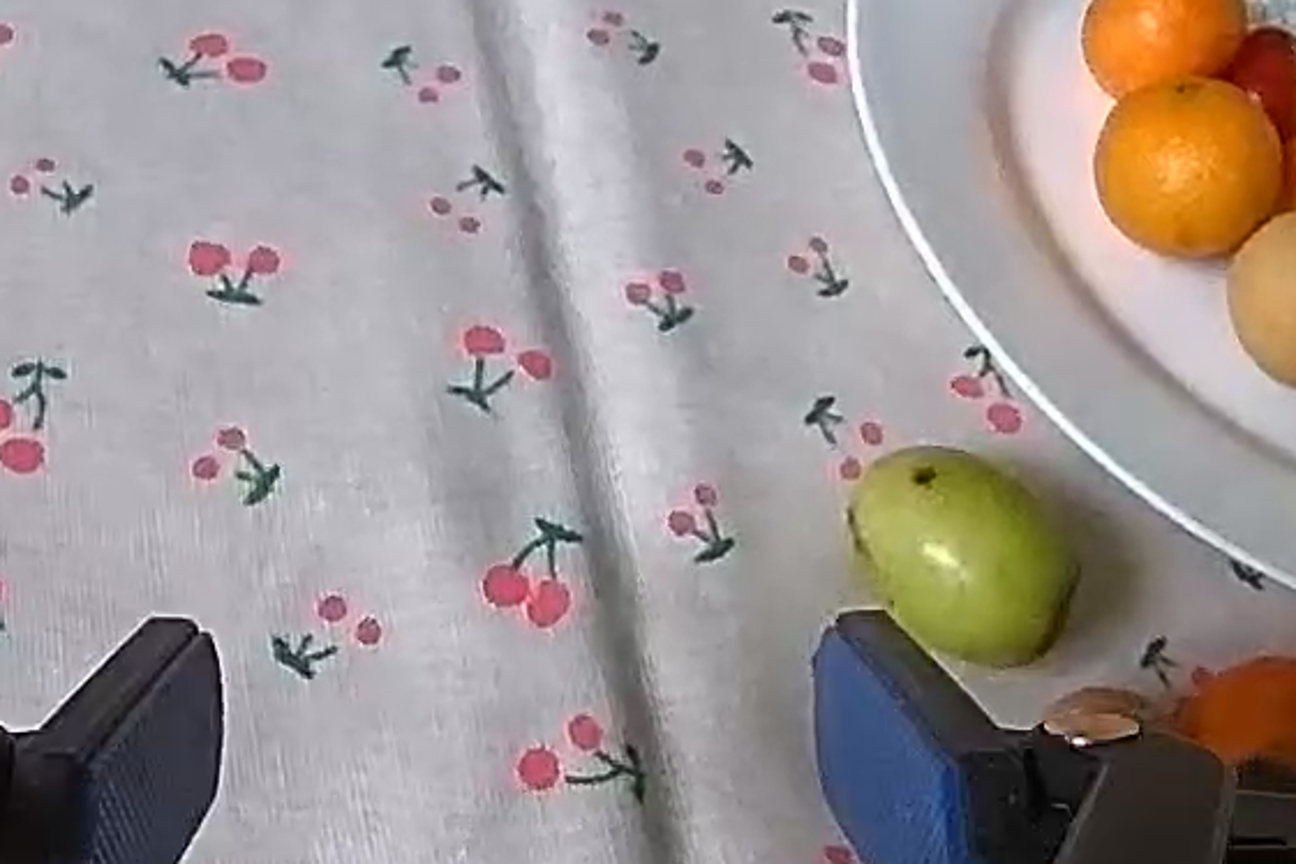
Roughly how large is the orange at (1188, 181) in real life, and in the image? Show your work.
Actual size: about 3.1 cm
Edges: (1188, 79), (1188, 257)
Size in pixels = 257 - 79 = 178 px
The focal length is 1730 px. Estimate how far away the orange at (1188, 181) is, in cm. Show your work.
Depth = focal length * actual size / size in pixels = 1730 * 3.1 / 178 = 30.1 cm
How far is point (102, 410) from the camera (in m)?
0.245
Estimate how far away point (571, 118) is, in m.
0.299
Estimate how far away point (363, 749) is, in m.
0.219
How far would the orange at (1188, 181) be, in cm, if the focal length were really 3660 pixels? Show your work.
Depth = focal length * actual size / size in pixels = 3660 * 3.1 / 178 = 63.7 cm
